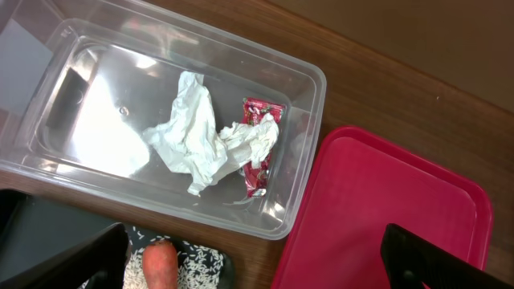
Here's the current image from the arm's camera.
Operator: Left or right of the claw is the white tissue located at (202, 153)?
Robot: left
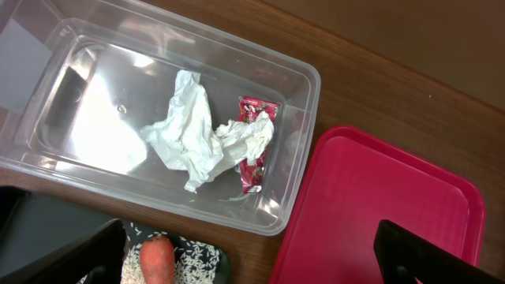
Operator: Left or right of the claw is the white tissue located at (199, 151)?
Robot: left
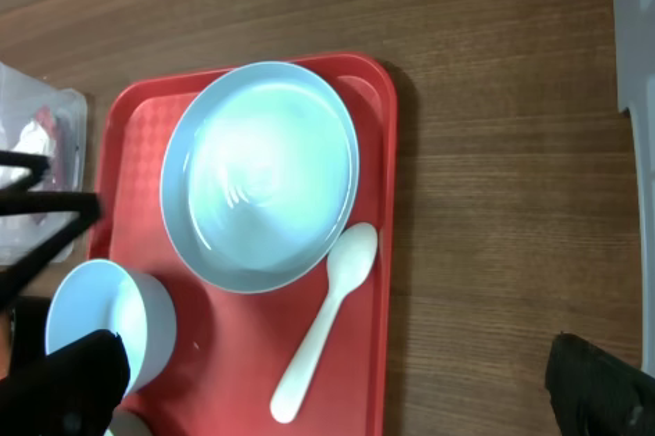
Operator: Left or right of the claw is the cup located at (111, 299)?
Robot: left
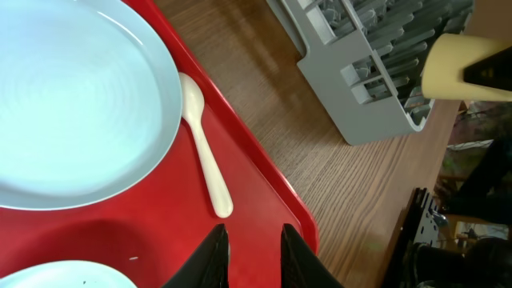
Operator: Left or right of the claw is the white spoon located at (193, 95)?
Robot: left
